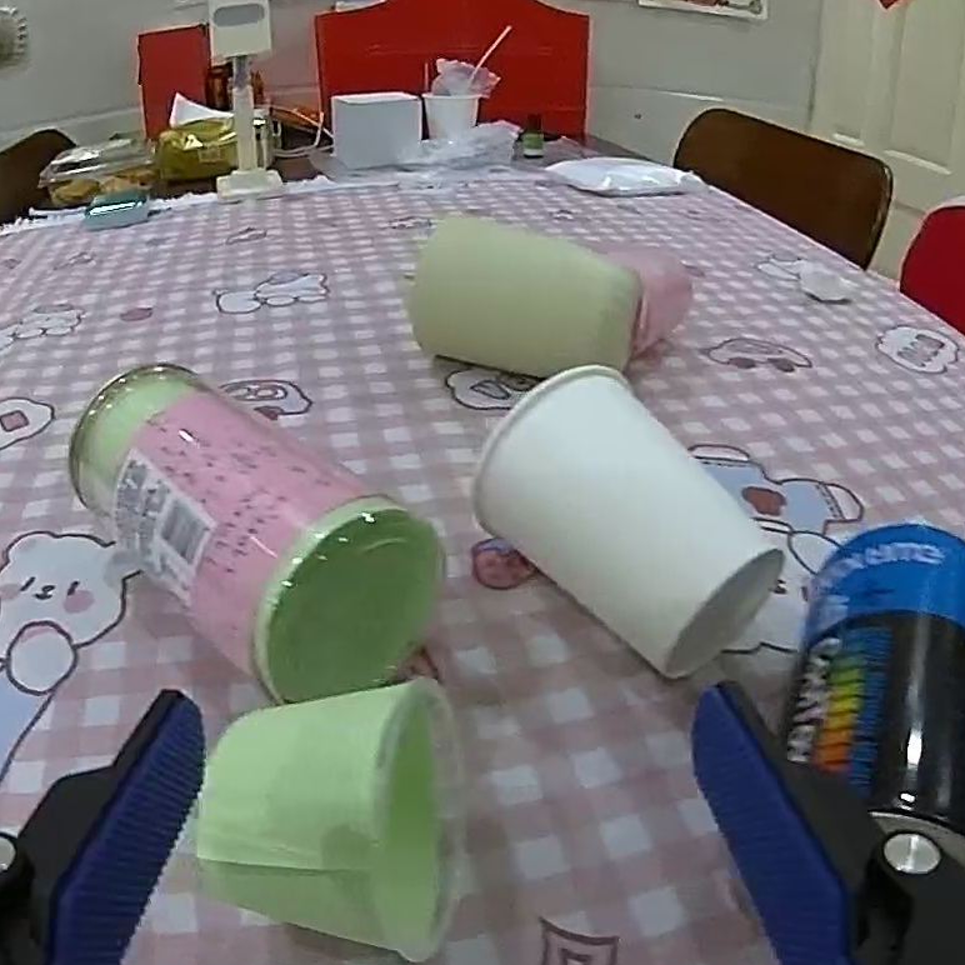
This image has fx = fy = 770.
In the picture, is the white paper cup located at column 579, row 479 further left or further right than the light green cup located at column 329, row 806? Right.
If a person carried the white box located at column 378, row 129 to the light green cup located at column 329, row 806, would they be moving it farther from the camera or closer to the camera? Closer.
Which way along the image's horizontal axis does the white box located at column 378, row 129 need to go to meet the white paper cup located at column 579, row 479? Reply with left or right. Right.
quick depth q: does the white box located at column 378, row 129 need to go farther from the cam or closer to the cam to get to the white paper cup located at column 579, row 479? Closer.
